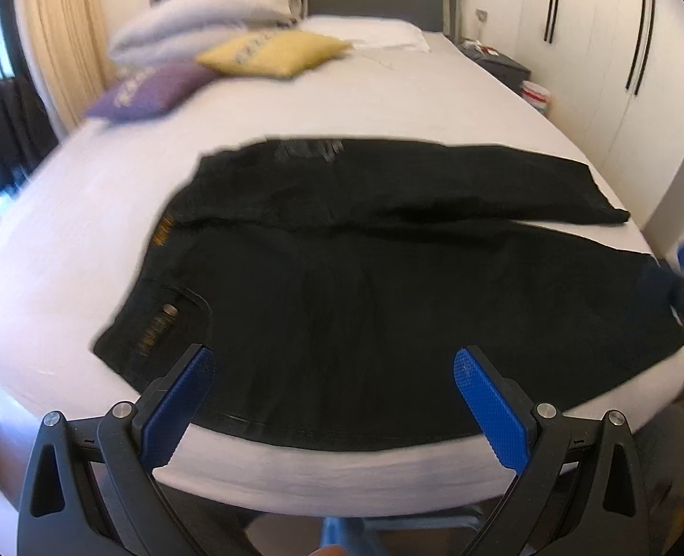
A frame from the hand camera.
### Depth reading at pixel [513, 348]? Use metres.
0.234 m.

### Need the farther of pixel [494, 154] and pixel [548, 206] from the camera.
Pixel [494, 154].

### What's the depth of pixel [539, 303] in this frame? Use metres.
0.257 m.

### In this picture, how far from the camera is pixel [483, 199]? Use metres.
0.344 m.

